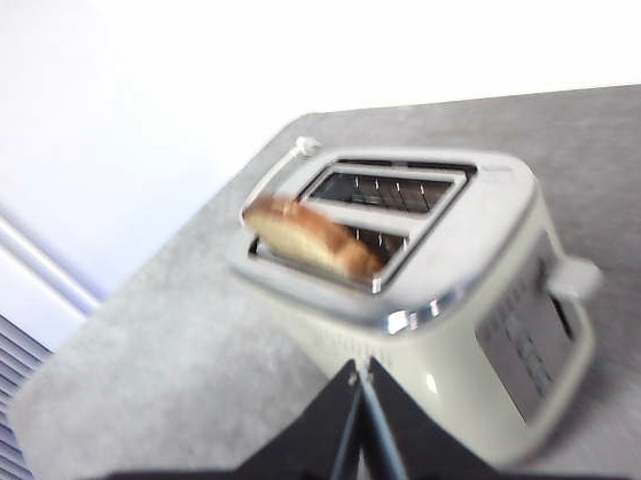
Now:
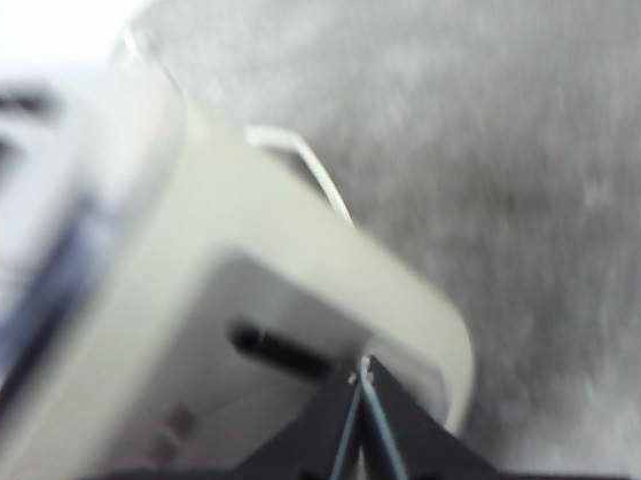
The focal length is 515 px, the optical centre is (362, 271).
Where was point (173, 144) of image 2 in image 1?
[536, 188]
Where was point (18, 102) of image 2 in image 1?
[443, 166]
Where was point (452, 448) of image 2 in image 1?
on the gripper
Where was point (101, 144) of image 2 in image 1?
[515, 184]
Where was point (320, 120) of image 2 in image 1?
hidden
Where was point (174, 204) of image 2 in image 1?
[537, 207]
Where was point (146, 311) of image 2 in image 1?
[527, 238]
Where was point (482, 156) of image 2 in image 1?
[588, 243]
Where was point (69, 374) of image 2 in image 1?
[508, 250]
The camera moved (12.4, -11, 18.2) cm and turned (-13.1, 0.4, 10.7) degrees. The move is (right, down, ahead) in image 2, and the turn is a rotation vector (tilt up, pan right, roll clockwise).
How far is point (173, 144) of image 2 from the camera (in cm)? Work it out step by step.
Match in image 1: (536, 188)
Lens distortion: small
With the camera's turn undone = (536, 188) rotated by (13.1, -0.4, -10.7) degrees = (513, 27)
Parallax in x = 513 - 173 = 340 px
Pixels from centre = 513 - 362 = 151 px
Depth = (focal length * move right - pixels from centre * move ahead) / parallax = (515 * 12.4 - 151 * 18.2) / 340 = (6386 - 2748.2) / 340 = 3637.8 / 340 = 10.7 cm
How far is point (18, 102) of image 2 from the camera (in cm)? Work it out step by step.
Match in image 1: (443, 166)
Lens distortion: small
With the camera's turn undone = (443, 166) rotated by (13.1, -0.4, -10.7) degrees = (412, 21)
Parallax in x = 412 - 18 = 394 px
Pixels from centre = 412 - 362 = 50 px
Depth = (focal length * move right - pixels from centre * move ahead) / parallax = (515 * 12.4 - 50 * 18.2) / 394 = (6386 - 910) / 394 = 5476 / 394 = 13.9 cm
